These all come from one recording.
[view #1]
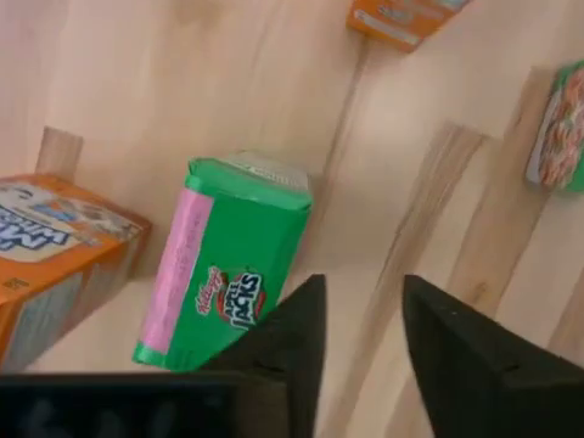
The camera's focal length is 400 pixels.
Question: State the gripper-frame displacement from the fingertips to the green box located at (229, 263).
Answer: 1.6 in to the left, 0.1 in up and 0.6 in forward

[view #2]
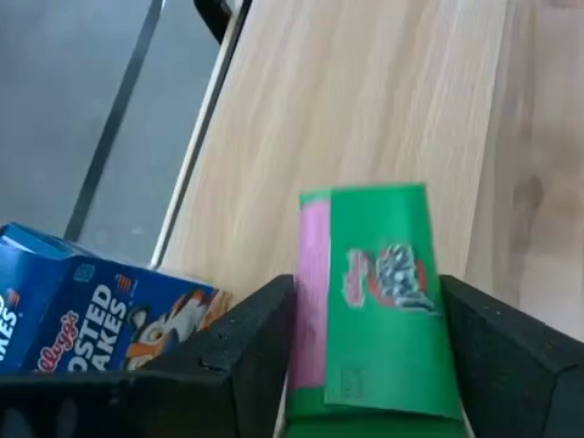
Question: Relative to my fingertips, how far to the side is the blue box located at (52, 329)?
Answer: 4.3 in to the left

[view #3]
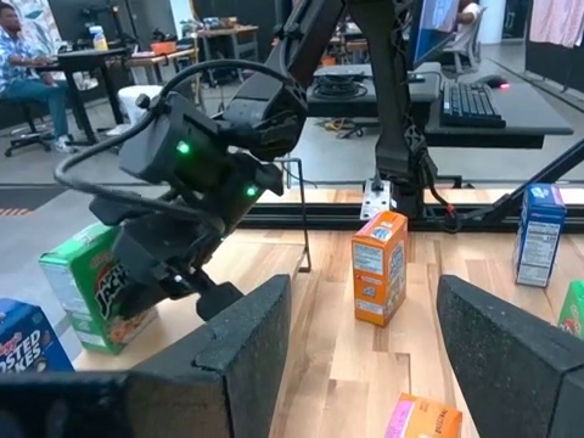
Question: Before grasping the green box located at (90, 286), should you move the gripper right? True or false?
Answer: false

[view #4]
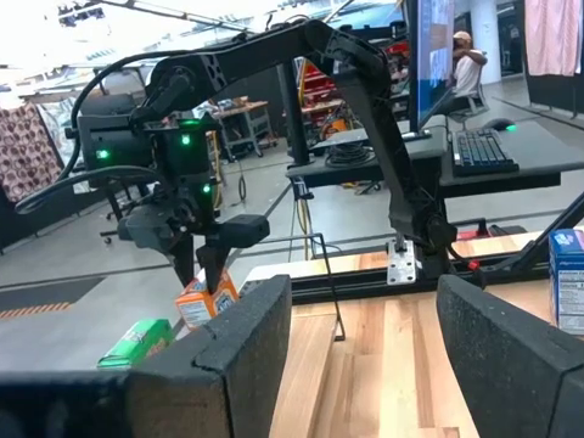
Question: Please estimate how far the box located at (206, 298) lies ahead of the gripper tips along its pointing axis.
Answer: 13.1 in

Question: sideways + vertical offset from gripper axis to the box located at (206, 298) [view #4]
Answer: 6.5 in to the left and 7.9 in down

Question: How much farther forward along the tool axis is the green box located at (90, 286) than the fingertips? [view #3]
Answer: 9.5 in

